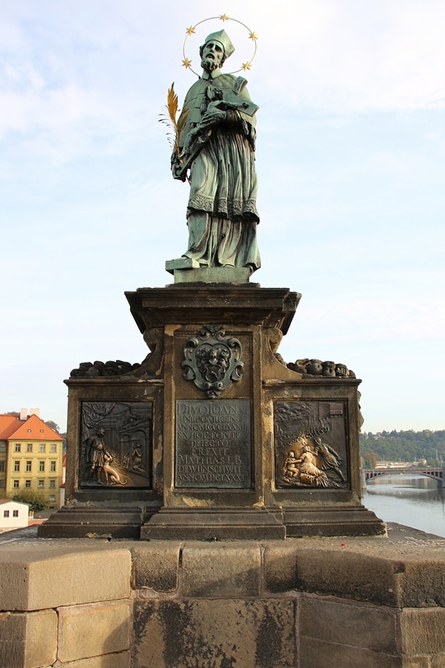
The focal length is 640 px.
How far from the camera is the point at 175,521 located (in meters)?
5.42

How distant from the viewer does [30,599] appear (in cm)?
404

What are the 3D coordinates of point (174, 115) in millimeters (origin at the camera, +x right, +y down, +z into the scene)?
(-531, -2431, 7154)

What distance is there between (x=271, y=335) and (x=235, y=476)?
140 centimetres

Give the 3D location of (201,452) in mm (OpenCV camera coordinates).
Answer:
(-184, 1056, 5743)

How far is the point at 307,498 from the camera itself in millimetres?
5791

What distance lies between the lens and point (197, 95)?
6.99 meters

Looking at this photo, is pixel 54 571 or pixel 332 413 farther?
pixel 332 413

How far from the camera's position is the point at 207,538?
5324mm

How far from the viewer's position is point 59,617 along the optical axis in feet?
13.8

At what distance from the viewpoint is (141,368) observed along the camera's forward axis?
6.02m

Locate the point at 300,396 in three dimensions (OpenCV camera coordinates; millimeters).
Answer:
(728, 578, 5968)

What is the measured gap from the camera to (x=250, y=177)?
6796 mm

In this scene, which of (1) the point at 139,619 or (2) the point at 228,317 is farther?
(2) the point at 228,317

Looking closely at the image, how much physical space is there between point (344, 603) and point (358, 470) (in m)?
1.60

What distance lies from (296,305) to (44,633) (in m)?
3.73

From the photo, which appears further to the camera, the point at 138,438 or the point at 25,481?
the point at 25,481

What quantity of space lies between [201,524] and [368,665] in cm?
173

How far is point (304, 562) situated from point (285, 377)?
1828mm

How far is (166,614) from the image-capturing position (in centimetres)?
470

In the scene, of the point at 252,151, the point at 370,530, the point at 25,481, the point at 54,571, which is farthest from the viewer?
the point at 25,481

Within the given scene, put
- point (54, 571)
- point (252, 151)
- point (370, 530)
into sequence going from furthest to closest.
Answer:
1. point (252, 151)
2. point (370, 530)
3. point (54, 571)

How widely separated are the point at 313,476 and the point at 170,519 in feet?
4.44
